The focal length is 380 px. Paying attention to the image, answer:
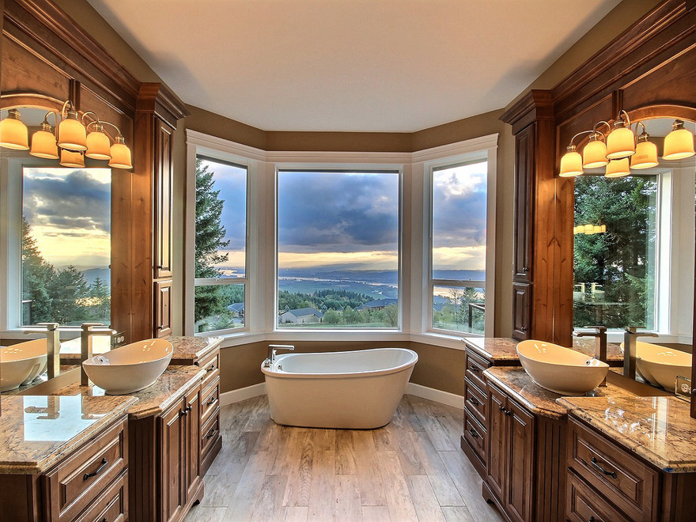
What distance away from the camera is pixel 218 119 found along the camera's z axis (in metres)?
3.71

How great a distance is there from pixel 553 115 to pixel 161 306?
10.2 ft

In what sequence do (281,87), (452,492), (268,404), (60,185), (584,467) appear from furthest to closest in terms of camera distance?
(268,404)
(281,87)
(452,492)
(60,185)
(584,467)

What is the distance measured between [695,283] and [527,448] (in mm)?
1029

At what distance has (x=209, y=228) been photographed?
3768 mm

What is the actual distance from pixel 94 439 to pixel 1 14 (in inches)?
63.2

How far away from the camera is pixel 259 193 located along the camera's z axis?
4089 mm

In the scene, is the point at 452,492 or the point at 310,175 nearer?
the point at 452,492

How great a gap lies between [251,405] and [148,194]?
2307mm

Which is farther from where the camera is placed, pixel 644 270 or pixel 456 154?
pixel 456 154

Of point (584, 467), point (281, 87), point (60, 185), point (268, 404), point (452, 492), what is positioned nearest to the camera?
point (584, 467)

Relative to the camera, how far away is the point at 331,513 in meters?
2.20

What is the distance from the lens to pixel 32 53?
170 centimetres

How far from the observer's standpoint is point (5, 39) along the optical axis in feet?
5.10

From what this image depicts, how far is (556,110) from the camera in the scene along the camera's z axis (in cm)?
267

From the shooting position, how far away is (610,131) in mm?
2070

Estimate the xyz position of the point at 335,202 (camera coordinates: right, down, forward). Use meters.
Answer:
(-0.14, -0.67, 4.29)

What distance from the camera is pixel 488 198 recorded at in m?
3.64

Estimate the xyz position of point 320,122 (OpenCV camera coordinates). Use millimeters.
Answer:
(-283, -1425, 3873)

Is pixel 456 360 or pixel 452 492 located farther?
pixel 456 360

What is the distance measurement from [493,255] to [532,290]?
93 cm

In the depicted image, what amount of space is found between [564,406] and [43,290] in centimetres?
247

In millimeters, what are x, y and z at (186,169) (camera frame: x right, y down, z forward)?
(-1489, -840, 3443)
